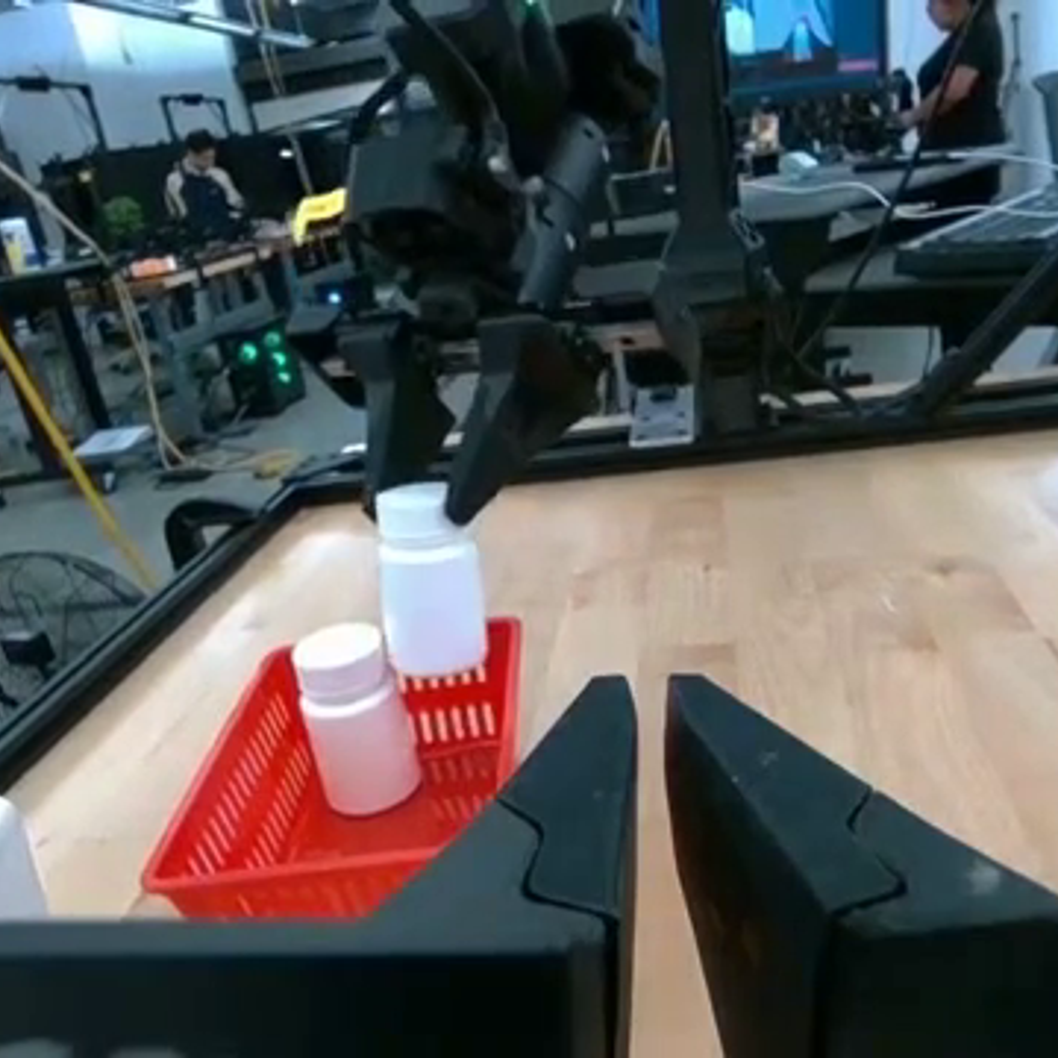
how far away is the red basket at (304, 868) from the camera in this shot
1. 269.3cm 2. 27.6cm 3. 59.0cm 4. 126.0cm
2.
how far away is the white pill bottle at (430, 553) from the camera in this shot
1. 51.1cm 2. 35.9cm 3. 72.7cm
2.
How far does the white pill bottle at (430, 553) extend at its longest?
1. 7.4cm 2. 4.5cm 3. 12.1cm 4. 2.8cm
1.
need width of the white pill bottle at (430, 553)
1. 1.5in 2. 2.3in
1.
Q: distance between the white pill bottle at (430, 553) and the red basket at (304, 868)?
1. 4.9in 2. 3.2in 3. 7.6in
1.
